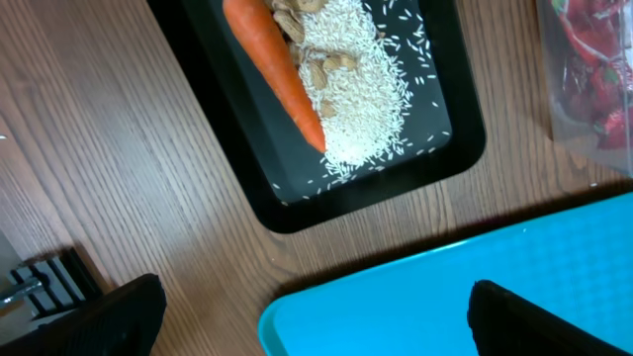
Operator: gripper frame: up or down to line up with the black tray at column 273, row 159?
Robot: down
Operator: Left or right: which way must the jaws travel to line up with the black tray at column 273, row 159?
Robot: left
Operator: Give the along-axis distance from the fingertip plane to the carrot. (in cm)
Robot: about 17.8 cm
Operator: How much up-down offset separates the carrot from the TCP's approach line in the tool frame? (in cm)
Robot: 4.3 cm up
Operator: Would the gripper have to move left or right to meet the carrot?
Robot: left
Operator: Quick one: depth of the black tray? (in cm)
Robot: about 28.3 cm
